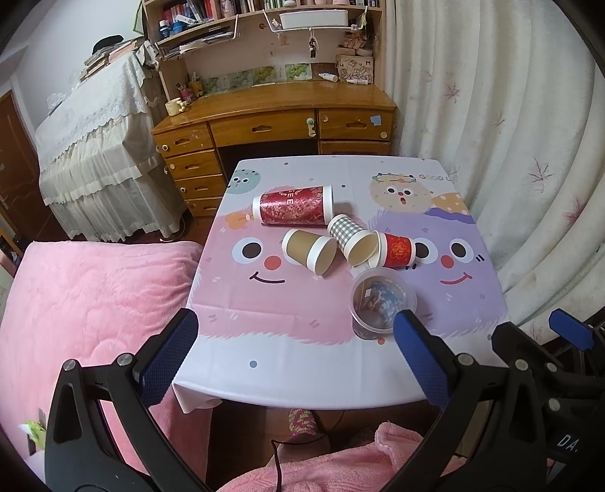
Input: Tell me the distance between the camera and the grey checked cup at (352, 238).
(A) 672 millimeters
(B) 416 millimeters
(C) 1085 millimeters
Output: (B) 416 millimeters
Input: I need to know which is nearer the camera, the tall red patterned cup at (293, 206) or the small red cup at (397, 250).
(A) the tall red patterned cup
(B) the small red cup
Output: (B) the small red cup
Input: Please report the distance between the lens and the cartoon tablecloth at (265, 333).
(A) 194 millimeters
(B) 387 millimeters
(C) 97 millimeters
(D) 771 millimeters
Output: (B) 387 millimeters
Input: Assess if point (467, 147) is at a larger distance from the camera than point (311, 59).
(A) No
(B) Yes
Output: (A) No
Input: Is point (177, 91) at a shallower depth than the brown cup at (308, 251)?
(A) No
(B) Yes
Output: (A) No
